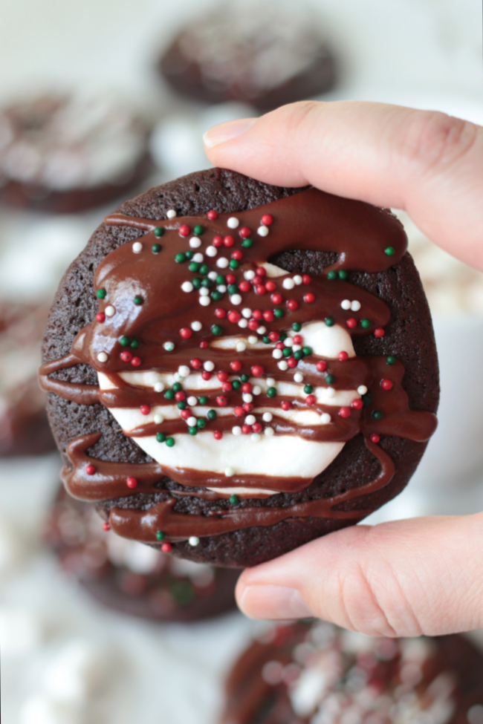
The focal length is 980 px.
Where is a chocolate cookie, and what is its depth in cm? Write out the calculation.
Location: (240, 367)
Edge pixels: (62, 448), (418, 284)
Size in the image = sqrt((418 - 62)^2 + (448 - 284)^2) = 392 px
Physical size: about 6.9 cm
Distance = focal length * physical size / size in the image = 980 * 6.9 / 392 = 17.2 cm
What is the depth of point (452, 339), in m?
0.233
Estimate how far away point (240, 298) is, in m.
0.168
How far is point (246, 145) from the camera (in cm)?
17.4
